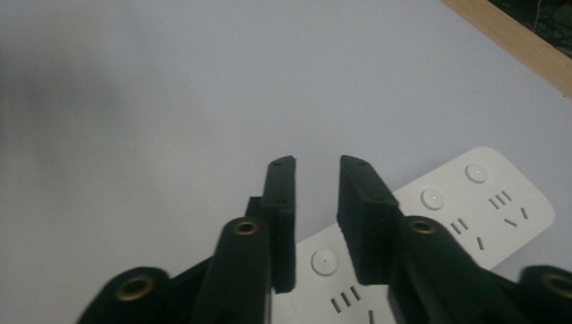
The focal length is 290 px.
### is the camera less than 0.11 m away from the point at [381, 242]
yes

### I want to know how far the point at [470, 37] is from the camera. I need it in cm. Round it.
Estimated at 35 cm.

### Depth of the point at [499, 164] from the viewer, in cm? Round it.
Depth: 21 cm.

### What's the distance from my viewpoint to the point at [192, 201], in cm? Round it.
About 22 cm from the camera.

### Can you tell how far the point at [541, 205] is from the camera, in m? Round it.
Roughly 0.20 m from the viewpoint.

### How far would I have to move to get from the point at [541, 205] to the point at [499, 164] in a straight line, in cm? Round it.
They're about 4 cm apart.

